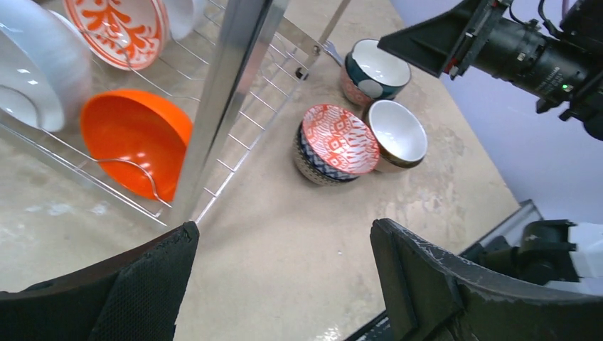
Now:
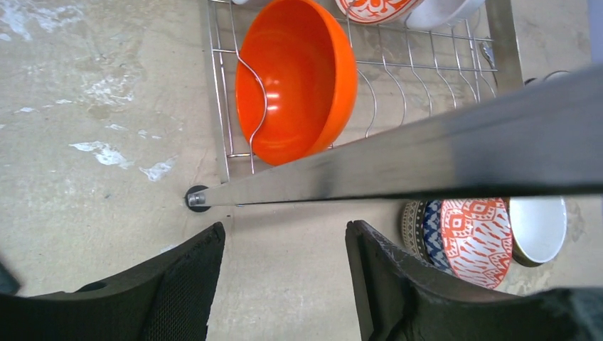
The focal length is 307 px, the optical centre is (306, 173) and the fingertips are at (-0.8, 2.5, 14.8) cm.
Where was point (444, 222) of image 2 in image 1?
[326, 149]
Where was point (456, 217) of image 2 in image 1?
[332, 141]
